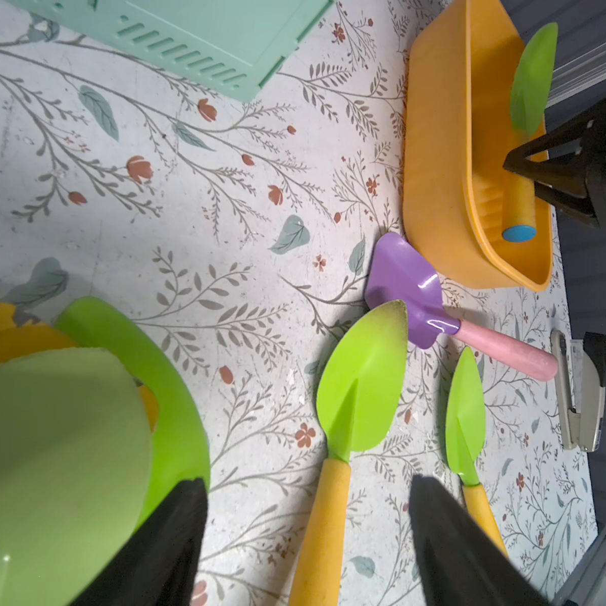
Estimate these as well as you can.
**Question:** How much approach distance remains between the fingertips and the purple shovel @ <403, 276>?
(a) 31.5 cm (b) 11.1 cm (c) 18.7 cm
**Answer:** c

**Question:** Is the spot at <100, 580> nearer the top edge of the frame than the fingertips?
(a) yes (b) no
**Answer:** b

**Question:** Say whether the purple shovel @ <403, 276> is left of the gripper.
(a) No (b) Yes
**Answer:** a

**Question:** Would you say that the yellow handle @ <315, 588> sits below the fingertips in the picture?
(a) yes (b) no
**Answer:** a

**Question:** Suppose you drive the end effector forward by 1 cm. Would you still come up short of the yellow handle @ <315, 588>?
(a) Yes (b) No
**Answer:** a

